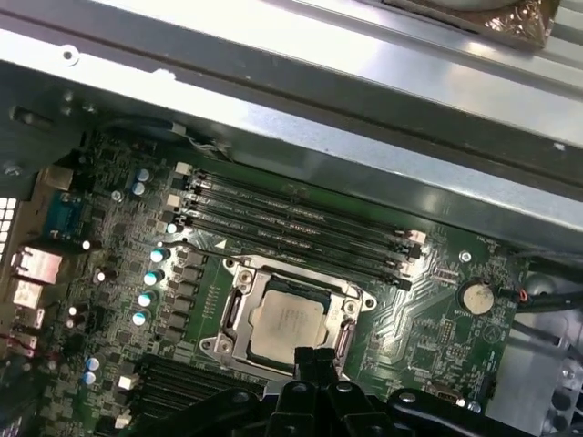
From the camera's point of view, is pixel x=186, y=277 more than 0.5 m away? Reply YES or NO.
NO
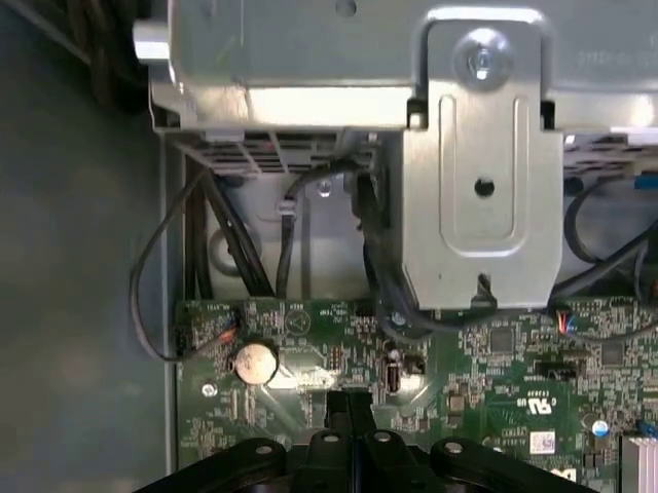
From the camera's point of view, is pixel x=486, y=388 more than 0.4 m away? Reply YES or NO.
NO
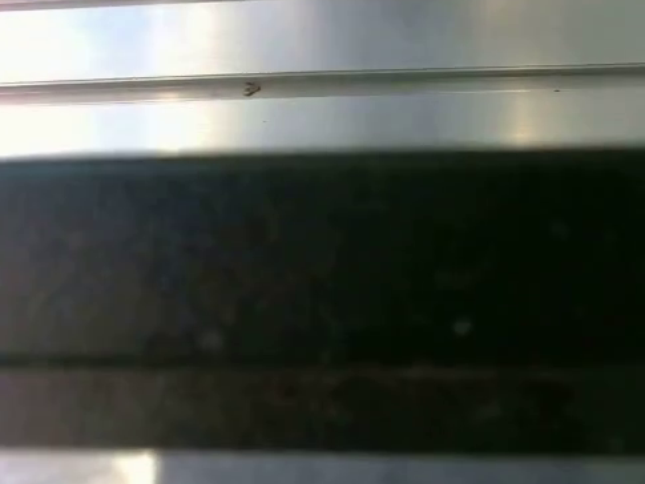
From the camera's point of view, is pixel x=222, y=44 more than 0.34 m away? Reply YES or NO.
NO
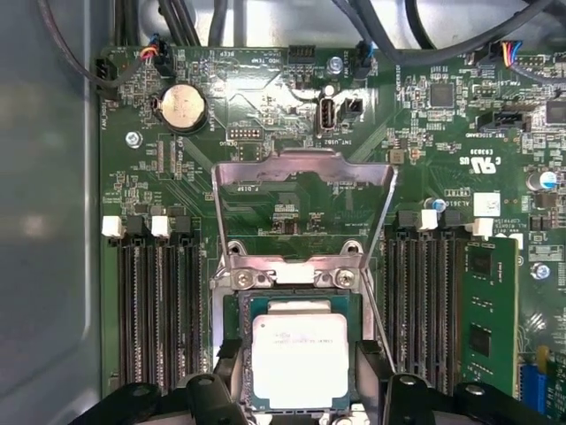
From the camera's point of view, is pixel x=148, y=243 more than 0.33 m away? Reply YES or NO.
NO
